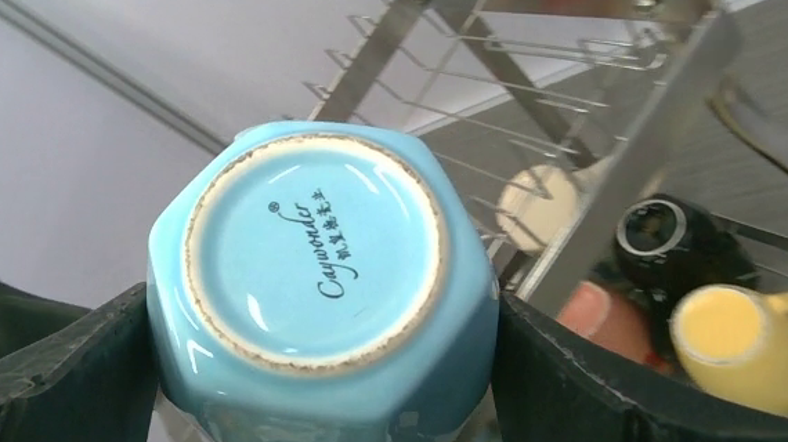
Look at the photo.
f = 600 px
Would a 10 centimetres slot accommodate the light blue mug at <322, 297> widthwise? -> Yes
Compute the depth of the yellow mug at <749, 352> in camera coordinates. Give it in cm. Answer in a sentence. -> The camera sees the yellow mug at <749, 352> at a depth of 37 centimetres.
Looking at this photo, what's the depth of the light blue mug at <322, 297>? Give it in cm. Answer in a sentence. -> Looking through the camera, the light blue mug at <322, 297> is about 10 centimetres away.
